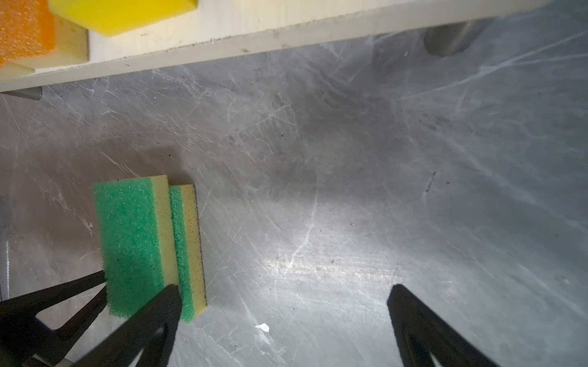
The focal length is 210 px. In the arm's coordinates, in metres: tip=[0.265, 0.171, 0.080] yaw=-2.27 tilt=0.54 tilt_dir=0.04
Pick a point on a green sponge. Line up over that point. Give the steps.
Green sponge: pixel (133, 212)
Going straight down, the gripper lands at: (318, 241)
Error right in the picture ≈ -0.142 m
Error up in the picture ≈ 0.019 m
Picture right, in the arm's axes = (cos(yaw), sin(yaw)) = (cos(-2.27), sin(-2.27)) = (-0.644, -0.765)
Picture up, in the arm's axes = (-sin(yaw), cos(yaw)) = (0.765, -0.644)
Move = error right · picture right + error up · picture up = -0.142 · (-0.644, -0.765) + 0.019 · (0.765, -0.644) = (0.106, 0.096) m
New position = tip + move = (0.265, 0.171) + (0.106, 0.096) = (0.371, 0.267) m
Distance to move = √(0.106² + 0.096²) = 0.143 m
Lined up to begin with (within 0.02 m)? 0.143 ≥ 0.02, so no
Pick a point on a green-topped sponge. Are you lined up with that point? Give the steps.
Green-topped sponge: pixel (182, 194)
Going straight down, the gripper lands at: (318, 241)
Error right in the picture ≈ -0.115 m
Error up in the picture ≈ 0.030 m
Picture right, in the arm's axes = (cos(yaw), sin(yaw)) = (cos(-2.27), sin(-2.27)) = (-0.644, -0.765)
Picture up, in the arm's axes = (-sin(yaw), cos(yaw)) = (0.765, -0.644)
Move = error right · picture right + error up · picture up = -0.115 · (-0.644, -0.765) + 0.030 · (0.765, -0.644) = (0.097, 0.069) m
New position = tip + move = (0.265, 0.171) + (0.097, 0.069) = (0.362, 0.240) m
Distance to move = √(0.097² + 0.069²) = 0.119 m
Lined up (within 0.02 m)? 0.119 ≥ 0.02, so no
